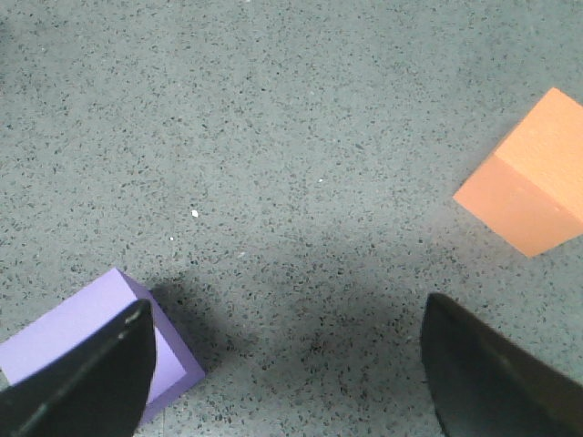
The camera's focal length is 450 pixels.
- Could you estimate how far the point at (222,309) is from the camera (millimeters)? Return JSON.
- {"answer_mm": 262}
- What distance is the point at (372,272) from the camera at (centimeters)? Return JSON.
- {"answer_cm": 27.4}
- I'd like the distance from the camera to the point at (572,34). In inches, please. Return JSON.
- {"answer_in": 13.6}
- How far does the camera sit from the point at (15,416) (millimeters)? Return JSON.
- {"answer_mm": 67}
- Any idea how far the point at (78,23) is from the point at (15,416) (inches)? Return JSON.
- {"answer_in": 13.0}
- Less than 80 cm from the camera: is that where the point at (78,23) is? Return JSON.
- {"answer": true}
